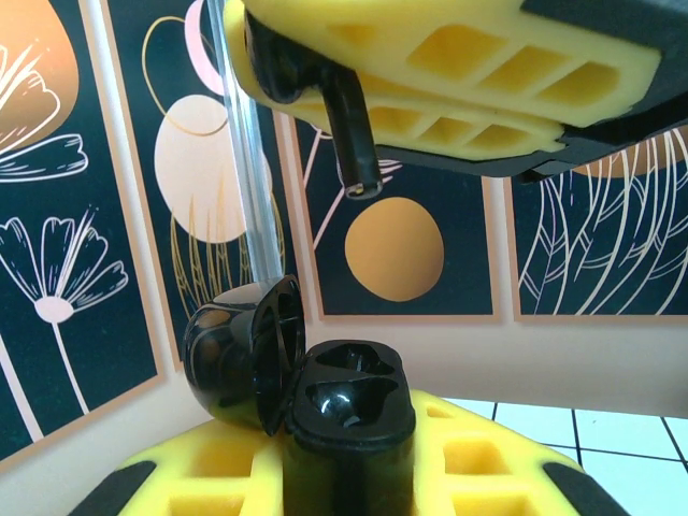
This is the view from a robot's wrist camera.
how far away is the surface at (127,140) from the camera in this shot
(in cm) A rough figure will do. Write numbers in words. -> Fifty-eight centimetres.
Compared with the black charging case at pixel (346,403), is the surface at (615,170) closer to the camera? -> No.
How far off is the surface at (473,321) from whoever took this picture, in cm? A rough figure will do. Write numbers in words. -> Sixty-nine centimetres.
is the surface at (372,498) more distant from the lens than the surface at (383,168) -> No.
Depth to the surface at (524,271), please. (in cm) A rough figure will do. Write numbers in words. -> Sixty-five centimetres.
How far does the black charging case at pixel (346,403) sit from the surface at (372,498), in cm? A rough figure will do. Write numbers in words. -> Two centimetres.
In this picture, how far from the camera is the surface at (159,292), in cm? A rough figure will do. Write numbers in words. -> Sixty-two centimetres.
